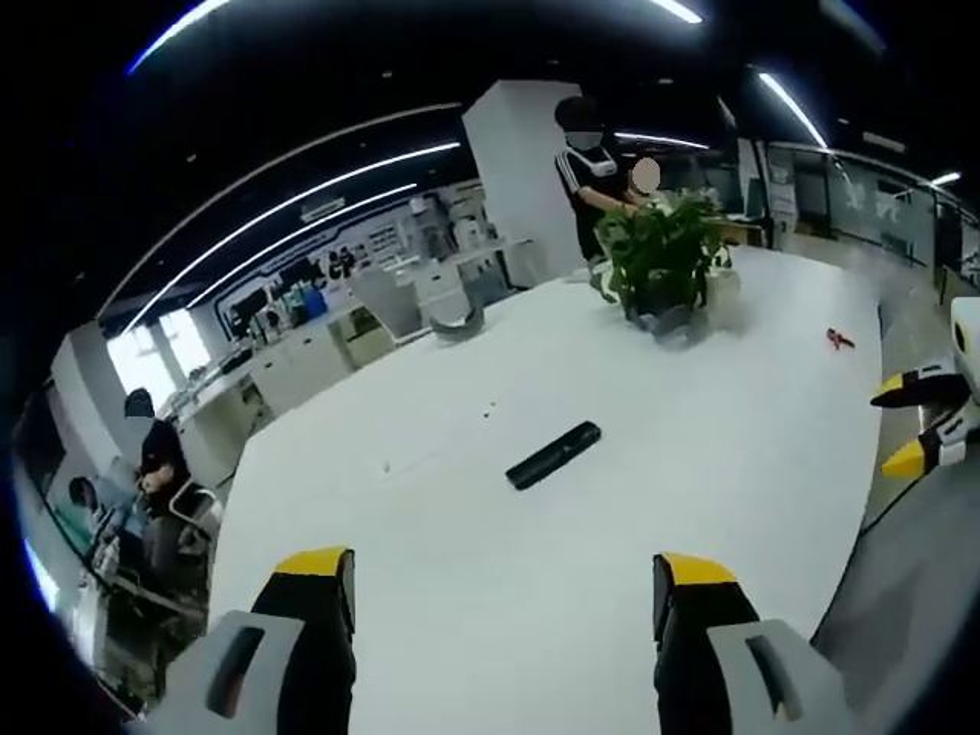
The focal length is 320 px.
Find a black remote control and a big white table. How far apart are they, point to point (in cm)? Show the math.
Black remote control: pixel (553, 455), depth ≈ 45.0 cm
Big white table: pixel (506, 597), depth ≈ 29.9 cm
Difference across the image ≈ 14.8 cm
Depth difference = 45.0 - 29.9 = 15.1 cm
Straight-line distance = √(difference across the image² + depth difference²) = √(14.8² + 15.1²) = 21.1 cm
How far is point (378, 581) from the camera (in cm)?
34.6
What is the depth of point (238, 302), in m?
3.518
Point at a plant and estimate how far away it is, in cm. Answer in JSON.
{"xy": [663, 261], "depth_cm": 61.0}
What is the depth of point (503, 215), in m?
2.929
